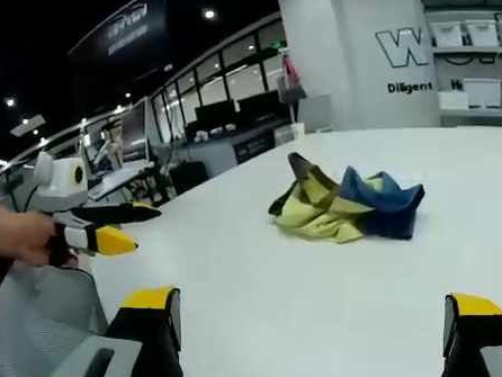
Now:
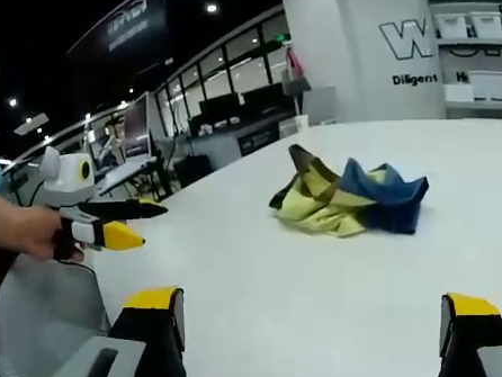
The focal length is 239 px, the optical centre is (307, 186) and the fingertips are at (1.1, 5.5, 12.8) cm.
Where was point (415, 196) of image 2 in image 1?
[412, 203]
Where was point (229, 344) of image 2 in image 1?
[227, 348]
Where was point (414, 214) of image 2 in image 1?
[411, 220]
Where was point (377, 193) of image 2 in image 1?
[375, 200]
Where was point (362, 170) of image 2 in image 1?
[360, 178]
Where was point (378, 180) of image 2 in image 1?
[376, 188]
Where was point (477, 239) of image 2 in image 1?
[473, 243]
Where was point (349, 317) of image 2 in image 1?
[349, 320]
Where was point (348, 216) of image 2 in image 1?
[346, 223]
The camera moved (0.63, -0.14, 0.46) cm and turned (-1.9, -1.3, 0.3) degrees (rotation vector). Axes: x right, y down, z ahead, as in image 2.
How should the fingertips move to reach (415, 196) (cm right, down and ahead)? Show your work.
Match in image 1: (412, 203)
Lens distortion: small
With the camera's turn undone = (412, 203) rotated by (1.9, 1.3, -0.3) degrees = (418, 195)
Parallax in x = 418 - 415 = 3 px, too small to triangulate
Estimated depth ~ 30.9 cm
Right of the camera ~ 15.1 cm
Down from the camera ~ 1.4 cm
From the fingertips = (right, down, depth) - fingertips = (15.1, 1.4, 30.9) - (1.1, 5.5, 12.8) = (14.0, -4.1, 18.1) cm
Is that point where the fingertips would close? no
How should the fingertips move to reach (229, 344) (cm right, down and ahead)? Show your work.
Match in image 1: (227, 348)
Lens distortion: too large to triangulate
Estimated depth ~ 19.4 cm
Right of the camera ~ -8.0 cm
Down from the camera ~ 16.2 cm
From the fingertips = (right, down, depth) - fingertips = (-8.0, 16.2, 19.4) - (1.1, 5.5, 12.8) = (-9.1, 10.7, 6.6) cm
Is that point where the fingertips would close? no
